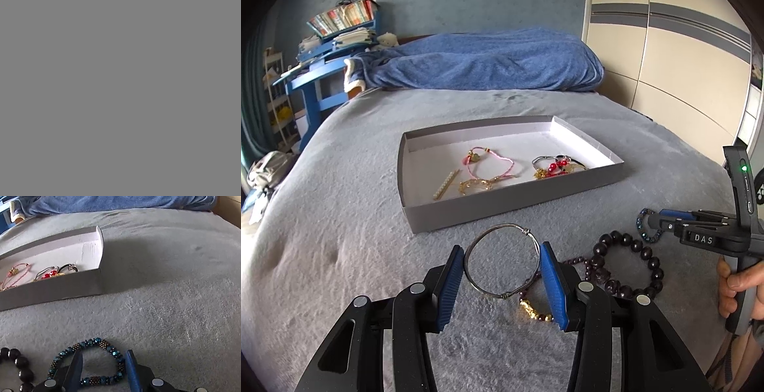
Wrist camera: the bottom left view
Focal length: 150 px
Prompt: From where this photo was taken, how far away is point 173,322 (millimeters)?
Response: 143mm.

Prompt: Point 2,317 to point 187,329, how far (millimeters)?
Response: 240mm.

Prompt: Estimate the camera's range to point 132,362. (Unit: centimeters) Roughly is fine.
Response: 9cm.

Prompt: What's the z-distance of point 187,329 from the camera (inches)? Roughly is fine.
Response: 5in.

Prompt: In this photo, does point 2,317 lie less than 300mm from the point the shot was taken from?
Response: Yep.

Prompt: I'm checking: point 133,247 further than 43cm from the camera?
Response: Nope.

